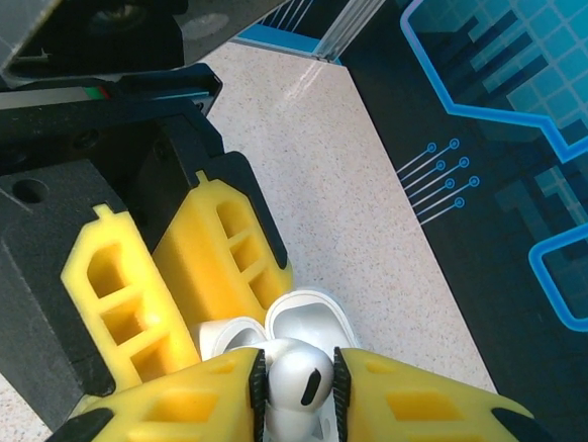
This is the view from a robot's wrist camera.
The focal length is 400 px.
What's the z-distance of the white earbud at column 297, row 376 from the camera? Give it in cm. Depth: 8.2 centimetres.
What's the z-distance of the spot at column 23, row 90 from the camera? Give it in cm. Depth: 8.9 centimetres.
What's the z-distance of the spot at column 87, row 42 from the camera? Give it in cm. Depth: 6.4 centimetres.
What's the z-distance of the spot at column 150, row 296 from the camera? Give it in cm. Depth: 8.9 centimetres.
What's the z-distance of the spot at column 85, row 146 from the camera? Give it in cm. Depth: 9.6 centimetres.
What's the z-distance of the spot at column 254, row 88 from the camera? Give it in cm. Depth: 65.2 centimetres.
